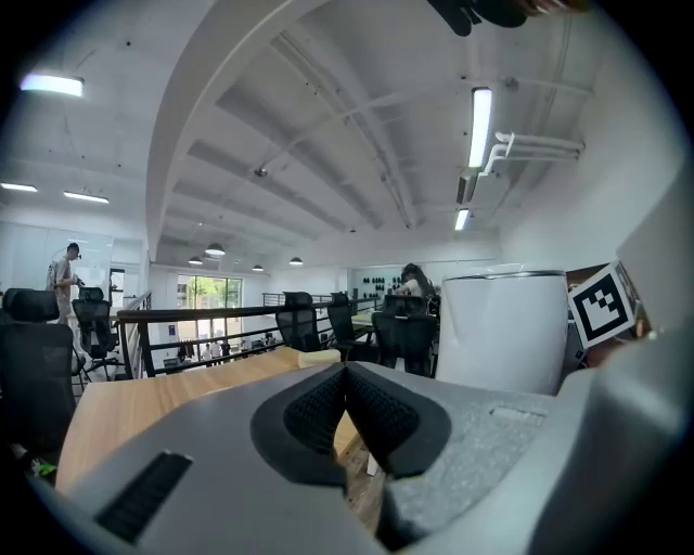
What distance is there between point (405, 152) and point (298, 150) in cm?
186.4

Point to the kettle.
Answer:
[500, 324]

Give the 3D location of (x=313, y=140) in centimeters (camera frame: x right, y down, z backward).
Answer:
(-55.2, -233.2, -227.9)

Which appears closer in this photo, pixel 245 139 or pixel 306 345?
pixel 306 345

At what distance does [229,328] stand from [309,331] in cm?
710.9

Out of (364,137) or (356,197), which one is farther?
(356,197)

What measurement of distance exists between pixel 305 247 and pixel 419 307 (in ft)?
20.73

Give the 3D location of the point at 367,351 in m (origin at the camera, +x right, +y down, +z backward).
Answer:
(0.216, 0.784, -1.615)

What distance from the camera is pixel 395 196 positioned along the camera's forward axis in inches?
139.72

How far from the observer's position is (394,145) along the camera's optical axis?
2206 millimetres

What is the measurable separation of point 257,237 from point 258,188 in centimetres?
269.5

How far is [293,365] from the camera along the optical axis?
867mm

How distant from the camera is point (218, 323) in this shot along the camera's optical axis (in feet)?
19.41

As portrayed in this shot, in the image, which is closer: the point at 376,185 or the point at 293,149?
the point at 293,149

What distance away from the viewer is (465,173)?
1861mm

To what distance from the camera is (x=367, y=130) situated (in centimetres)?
185.0

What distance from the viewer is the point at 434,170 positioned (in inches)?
105.04

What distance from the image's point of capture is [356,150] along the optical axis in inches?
98.83
